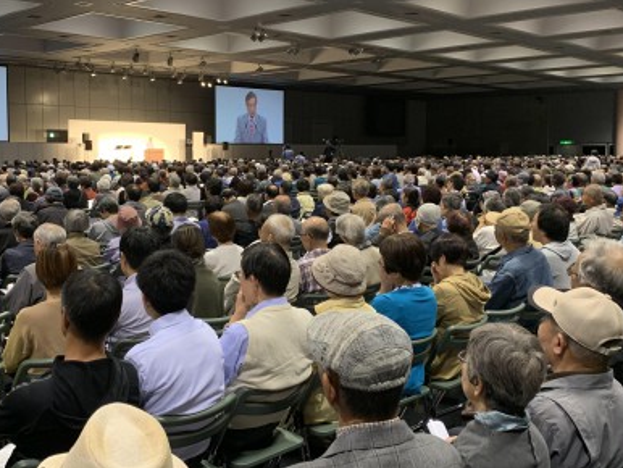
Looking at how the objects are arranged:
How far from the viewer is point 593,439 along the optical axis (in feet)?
7.27

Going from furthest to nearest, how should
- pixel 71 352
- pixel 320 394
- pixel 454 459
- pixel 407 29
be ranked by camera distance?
1. pixel 407 29
2. pixel 320 394
3. pixel 71 352
4. pixel 454 459

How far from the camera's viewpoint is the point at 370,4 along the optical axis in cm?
1260

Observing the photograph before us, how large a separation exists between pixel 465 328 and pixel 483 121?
3412 cm

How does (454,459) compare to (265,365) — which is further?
(265,365)

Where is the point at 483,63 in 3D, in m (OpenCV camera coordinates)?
(5.59, -5.59, 22.25)

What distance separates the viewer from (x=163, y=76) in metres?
24.1

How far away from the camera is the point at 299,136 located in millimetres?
31182

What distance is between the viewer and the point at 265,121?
28.6 m

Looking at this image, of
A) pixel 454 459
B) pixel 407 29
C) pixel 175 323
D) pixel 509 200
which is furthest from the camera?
pixel 407 29

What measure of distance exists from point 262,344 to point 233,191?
6251 millimetres

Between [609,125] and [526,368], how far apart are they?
34.2 m

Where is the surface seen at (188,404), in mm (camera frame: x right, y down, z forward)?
(-486, 667, 2607)

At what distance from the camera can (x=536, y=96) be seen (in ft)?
113

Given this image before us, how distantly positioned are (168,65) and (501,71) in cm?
1203

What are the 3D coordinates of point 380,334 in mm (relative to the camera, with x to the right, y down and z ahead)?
(165, 245, 1666)

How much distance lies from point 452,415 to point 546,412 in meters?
2.58

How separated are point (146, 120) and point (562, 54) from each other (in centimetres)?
1453

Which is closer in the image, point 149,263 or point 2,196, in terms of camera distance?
point 149,263

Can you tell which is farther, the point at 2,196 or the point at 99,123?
the point at 99,123

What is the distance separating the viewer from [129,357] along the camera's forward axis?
8.61 feet

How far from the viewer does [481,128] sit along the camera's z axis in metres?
36.4

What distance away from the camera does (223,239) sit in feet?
17.6
